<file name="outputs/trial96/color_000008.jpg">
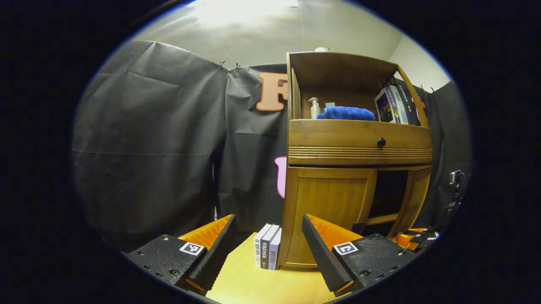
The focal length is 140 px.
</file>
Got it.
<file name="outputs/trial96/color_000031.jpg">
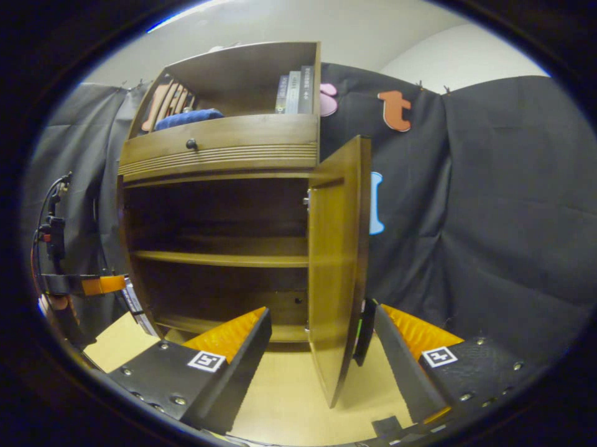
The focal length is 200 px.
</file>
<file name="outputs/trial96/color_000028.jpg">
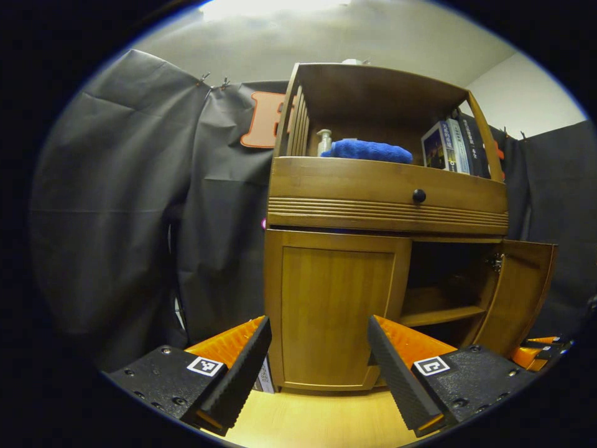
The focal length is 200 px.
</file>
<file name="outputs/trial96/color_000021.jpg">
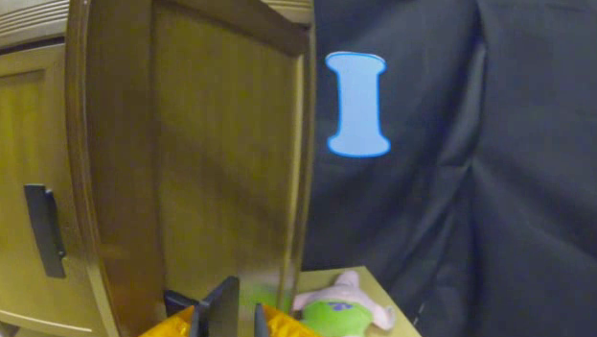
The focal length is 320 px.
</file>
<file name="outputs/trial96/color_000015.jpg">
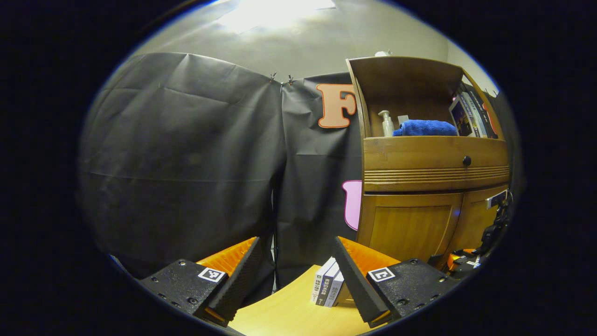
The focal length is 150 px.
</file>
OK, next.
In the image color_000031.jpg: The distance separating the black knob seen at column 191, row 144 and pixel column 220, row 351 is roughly 452 millimetres.
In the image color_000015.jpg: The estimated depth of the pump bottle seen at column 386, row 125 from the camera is 480 millimetres.
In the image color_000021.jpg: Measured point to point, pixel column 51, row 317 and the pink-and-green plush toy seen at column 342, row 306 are 550 millimetres apart.
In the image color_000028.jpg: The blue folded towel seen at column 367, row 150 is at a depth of 355 millimetres.
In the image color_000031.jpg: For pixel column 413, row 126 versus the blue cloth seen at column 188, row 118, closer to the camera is the blue cloth seen at column 188, row 118.
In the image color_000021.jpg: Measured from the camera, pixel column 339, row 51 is 803 millimetres away.
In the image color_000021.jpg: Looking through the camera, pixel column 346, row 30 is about 797 millimetres away.
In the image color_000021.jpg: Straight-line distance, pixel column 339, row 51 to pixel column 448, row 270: 950 millimetres.
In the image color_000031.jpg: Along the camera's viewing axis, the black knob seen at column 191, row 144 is 374 millimetres out.
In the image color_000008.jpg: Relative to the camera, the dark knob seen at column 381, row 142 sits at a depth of 279 millimetres.
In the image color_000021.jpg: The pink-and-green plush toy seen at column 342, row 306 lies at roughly 577 millimetres from the camera.
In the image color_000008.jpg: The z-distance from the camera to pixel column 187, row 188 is 474 millimetres.
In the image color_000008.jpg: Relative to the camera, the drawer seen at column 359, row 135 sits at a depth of 316 millimetres.
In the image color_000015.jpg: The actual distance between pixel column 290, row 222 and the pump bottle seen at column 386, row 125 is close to 634 millimetres.
